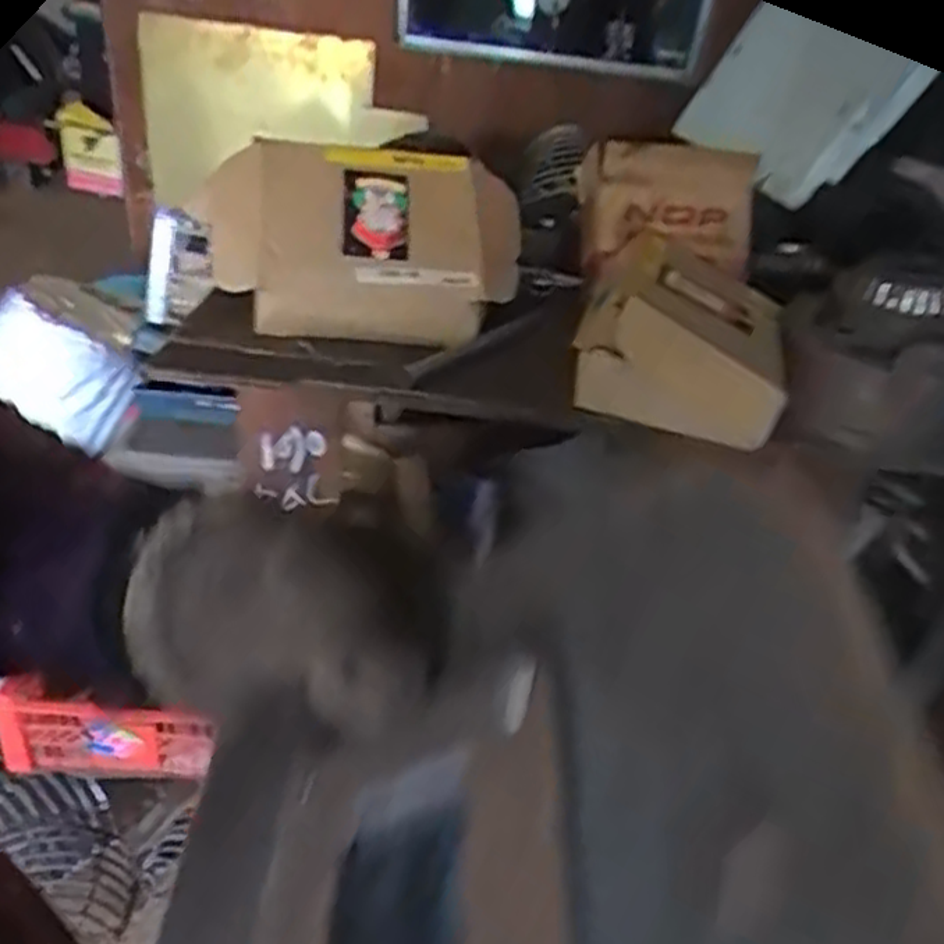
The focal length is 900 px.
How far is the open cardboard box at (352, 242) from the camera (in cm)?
108.1
